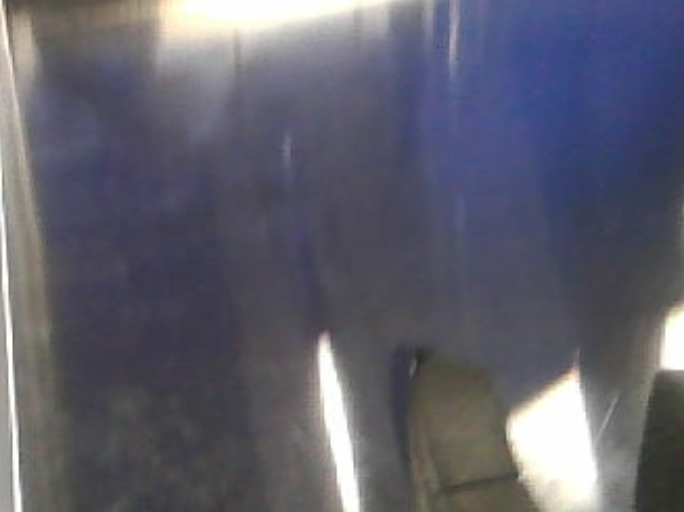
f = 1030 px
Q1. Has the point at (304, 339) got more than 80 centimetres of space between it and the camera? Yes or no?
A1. No.

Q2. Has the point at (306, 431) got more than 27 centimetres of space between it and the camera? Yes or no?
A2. Yes.

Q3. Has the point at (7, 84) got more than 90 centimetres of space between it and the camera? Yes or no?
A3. No.

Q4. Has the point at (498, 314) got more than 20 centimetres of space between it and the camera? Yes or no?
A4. Yes.

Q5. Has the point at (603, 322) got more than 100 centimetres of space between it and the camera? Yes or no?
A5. No.

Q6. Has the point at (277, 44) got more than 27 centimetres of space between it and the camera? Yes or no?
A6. Yes.

